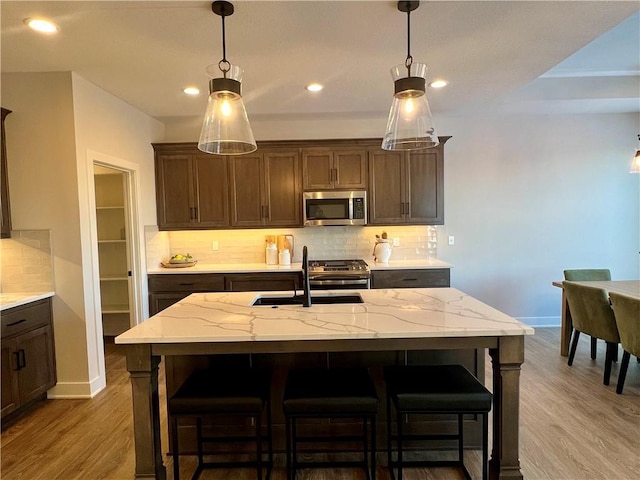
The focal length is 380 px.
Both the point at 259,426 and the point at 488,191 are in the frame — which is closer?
the point at 259,426

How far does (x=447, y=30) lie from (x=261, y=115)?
257 cm

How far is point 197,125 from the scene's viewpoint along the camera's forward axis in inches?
182

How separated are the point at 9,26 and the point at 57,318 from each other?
6.84ft

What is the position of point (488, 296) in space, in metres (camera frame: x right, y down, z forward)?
(2.11, 0.71, 4.76)

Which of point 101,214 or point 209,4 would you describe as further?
point 101,214

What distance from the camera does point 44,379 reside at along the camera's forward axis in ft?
9.66

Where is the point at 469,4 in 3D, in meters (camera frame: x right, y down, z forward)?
(0.83, -1.31, 2.11)

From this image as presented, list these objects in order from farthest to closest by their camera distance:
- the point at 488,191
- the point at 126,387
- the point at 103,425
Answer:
the point at 488,191 > the point at 126,387 > the point at 103,425

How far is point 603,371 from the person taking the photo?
11.1ft

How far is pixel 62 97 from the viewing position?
299cm

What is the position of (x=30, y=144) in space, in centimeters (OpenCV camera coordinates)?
(-228, -75, 299)

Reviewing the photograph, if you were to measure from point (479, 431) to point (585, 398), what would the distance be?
126cm

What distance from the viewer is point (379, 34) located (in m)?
2.42

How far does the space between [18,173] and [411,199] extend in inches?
145

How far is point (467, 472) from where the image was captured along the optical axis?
2.08m

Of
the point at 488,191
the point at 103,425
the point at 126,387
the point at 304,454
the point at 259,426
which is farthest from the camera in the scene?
the point at 488,191

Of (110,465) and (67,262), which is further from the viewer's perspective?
(67,262)

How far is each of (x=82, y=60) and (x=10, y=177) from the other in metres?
1.11

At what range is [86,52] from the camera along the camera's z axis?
2.62 meters

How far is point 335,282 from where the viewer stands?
4.02m

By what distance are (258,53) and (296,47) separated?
11.2 inches

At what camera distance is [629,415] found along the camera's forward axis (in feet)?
8.68
